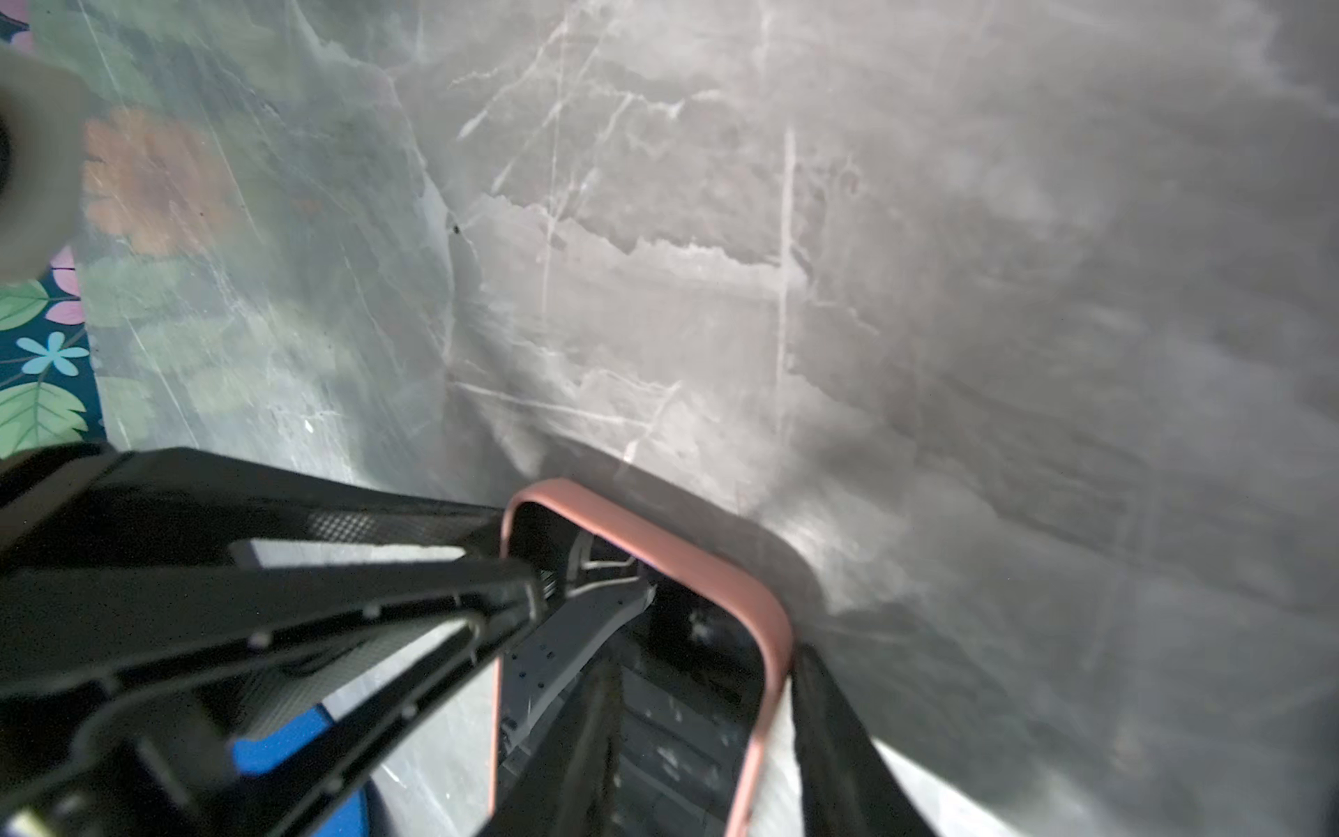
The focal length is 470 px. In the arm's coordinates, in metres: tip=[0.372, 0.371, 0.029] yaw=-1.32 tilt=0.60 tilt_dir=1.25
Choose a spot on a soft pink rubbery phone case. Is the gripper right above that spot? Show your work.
Soft pink rubbery phone case: at (699, 570)
Going straight down, the gripper lands at: (700, 664)
Gap right in the picture ≈ 0.000 m
Gap up in the picture ≈ 0.020 m
Picture right, in the arm's axes = (cos(yaw), sin(yaw)) = (cos(-1.32), sin(-1.32)) = (0.248, -0.969)
Picture up, in the arm's axes = (-sin(yaw), cos(yaw)) = (0.969, 0.248)
Move = gap right × picture right + gap up × picture up = 0.000 × (0.248, -0.969) + 0.020 × (0.969, 0.248) = (0.019, 0.005) m
New position = tip + move = (0.372, 0.371) + (0.019, 0.005) = (0.391, 0.376) m
Distance to move = √(0.019² + 0.005²) = 0.01965 m
Lined up (within 0.02 m)? 0.01965 < 0.02, so yes
